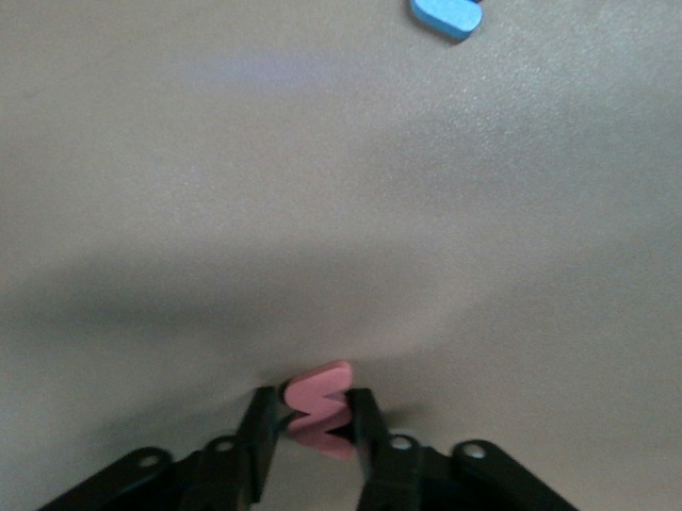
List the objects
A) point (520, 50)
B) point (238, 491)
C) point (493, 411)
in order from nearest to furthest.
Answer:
point (238, 491) → point (520, 50) → point (493, 411)

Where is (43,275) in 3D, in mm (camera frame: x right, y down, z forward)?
(-113, 7, 153)

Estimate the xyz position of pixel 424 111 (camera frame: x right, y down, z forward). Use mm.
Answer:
(27, -49, 138)

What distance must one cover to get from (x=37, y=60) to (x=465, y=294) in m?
0.17

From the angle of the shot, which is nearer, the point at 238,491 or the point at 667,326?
the point at 238,491

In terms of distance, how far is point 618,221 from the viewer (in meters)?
0.14

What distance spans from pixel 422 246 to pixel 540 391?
71 millimetres

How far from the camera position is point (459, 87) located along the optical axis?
13.6 centimetres

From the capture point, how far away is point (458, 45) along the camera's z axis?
5.27 inches

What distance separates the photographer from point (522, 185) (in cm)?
14.0

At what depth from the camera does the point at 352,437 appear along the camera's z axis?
0.15m

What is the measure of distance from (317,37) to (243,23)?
25mm

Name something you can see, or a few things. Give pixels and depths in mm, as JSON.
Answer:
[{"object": "pink letter", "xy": [321, 408], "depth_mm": 145}, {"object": "blue letter", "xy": [449, 16], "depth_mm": 126}]

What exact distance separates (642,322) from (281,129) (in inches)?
5.68

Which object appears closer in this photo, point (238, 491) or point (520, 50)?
point (238, 491)

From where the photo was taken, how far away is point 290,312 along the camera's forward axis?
0.15 m

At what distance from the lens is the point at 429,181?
5.57 inches

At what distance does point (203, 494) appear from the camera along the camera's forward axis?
8.9 centimetres
